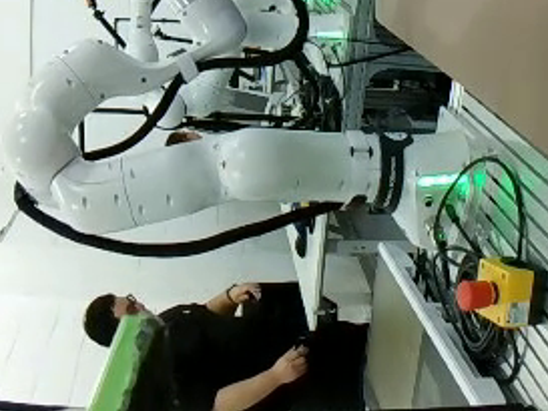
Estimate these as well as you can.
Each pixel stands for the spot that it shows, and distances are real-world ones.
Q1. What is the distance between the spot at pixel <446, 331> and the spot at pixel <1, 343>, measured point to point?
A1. 291.3 centimeters

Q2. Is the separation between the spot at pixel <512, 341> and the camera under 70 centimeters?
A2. No

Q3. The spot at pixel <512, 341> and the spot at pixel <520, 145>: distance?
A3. 26.7 centimeters

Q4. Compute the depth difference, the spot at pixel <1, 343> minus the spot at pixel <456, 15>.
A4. 262.6 centimeters

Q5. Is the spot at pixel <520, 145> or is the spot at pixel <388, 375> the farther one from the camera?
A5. The spot at pixel <388, 375>

